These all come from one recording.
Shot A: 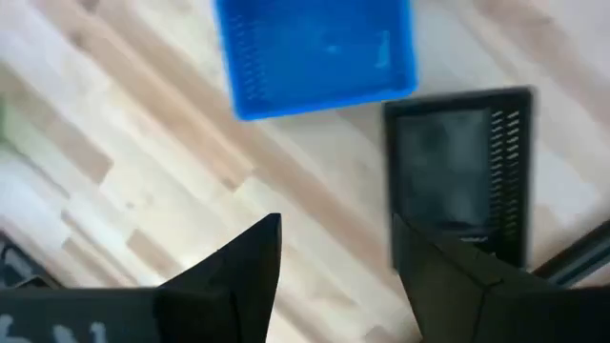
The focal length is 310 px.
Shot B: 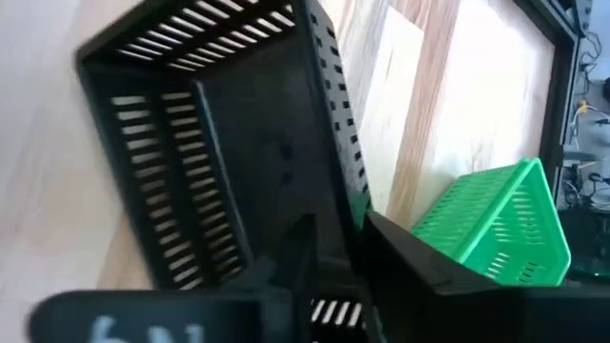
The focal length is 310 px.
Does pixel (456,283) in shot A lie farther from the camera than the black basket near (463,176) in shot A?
no
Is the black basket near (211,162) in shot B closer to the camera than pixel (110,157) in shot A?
yes
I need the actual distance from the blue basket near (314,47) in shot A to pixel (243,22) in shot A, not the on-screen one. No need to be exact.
roughly 0.07 m
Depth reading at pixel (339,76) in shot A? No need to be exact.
roughly 0.31 m
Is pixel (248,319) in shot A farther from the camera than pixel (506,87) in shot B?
no
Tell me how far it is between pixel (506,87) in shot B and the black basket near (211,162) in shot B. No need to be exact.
roughly 0.33 m
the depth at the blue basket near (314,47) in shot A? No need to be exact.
roughly 0.31 m
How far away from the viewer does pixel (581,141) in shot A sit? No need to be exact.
roughly 0.29 m
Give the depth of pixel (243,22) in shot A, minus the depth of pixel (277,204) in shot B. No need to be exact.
0.14 m
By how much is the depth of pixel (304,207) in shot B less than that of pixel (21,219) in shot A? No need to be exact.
0.32 m
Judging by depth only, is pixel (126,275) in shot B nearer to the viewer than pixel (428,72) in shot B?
yes
